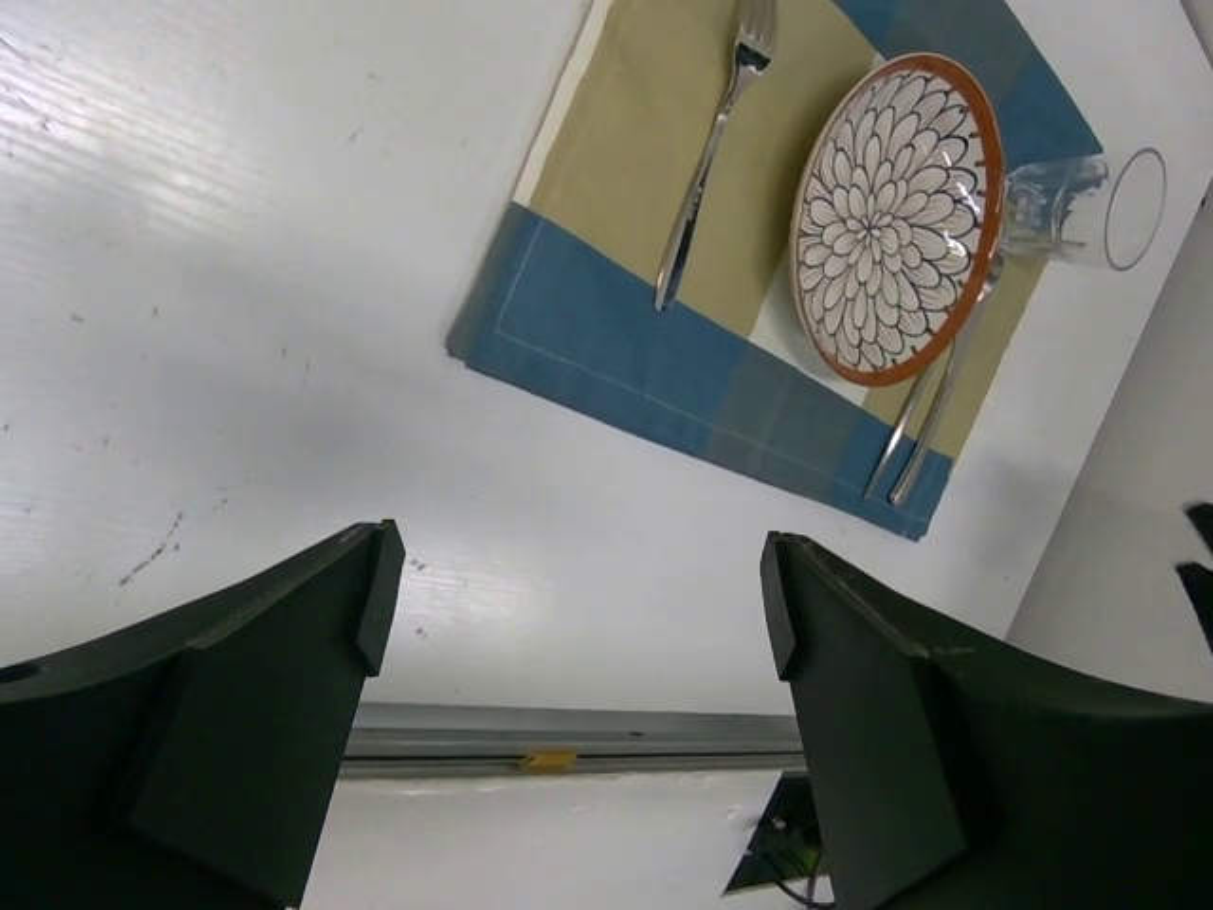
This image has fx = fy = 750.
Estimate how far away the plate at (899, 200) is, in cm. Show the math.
Physical size ≈ 20.4 cm
Opposite edges: (876, 385), (917, 53)
Size in pixels = √((917 − 876)² + (385 − 53)²) = 335 px
Distance = focal length × physical size / size in pixels = 750 × 20.4 / 335 = 45.7 cm
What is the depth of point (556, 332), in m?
0.397
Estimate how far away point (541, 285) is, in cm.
38.4
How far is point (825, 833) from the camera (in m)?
0.115
